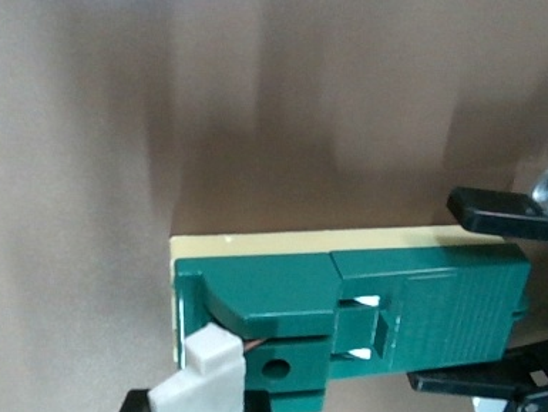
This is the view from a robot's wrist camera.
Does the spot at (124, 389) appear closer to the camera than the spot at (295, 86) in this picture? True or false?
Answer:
false
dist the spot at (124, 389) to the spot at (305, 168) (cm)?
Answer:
11.4
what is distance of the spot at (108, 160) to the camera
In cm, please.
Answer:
17.5
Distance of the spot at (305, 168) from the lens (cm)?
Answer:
19.0
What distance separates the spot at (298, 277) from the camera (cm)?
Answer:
17.3
